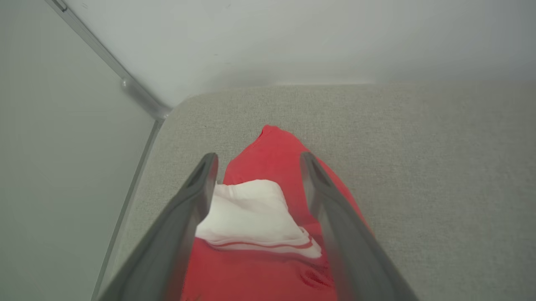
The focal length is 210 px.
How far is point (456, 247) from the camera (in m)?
0.197
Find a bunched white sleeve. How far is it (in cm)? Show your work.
Position in the image: (251, 217)
Endpoints: (257, 250), (264, 179)
Span in the image = sqrt((264 - 257)^2 + (250 - 179)^2) = 71 px
Actual span ≈ 6.2 cm
Distance from the camera = focal length * actual span / span in the image = 210 * 6.2 / 71 = 18.3 cm
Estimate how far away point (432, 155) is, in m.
0.255
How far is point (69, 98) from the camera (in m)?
0.416
